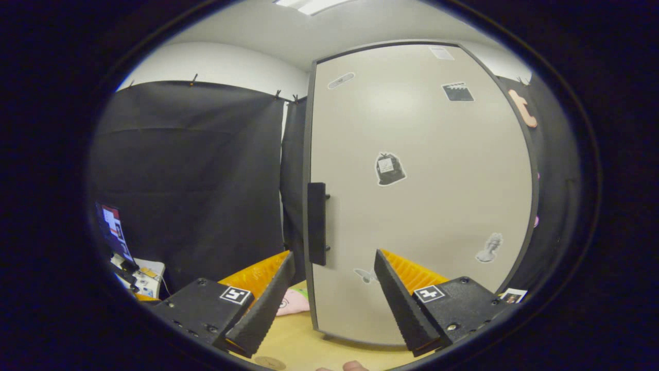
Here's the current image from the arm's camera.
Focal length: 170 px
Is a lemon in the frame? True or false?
False

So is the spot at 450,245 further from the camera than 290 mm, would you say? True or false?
False

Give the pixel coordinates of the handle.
317,224

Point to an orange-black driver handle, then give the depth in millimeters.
Not in this picture

